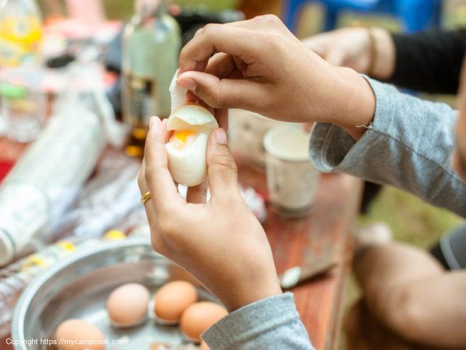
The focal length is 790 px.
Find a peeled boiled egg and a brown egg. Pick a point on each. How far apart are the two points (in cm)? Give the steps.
Peeled boiled egg: pixel (189, 143), depth ≈ 60.2 cm
Brown egg: pixel (128, 304), depth ≈ 67.2 cm
Difference in the image plane ≈ 14.5 cm
Depth difference = 67.2 - 60.2 = 7.0 cm
Straight-line distance = √(difference in the image plane² + depth difference²) = √(14.5² + 7.0²) = 16.1 cm
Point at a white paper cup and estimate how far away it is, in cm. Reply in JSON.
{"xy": [289, 170], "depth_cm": 79.7}
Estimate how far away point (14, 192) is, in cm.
74.2
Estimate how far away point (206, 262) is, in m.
0.542
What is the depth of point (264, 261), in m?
0.549
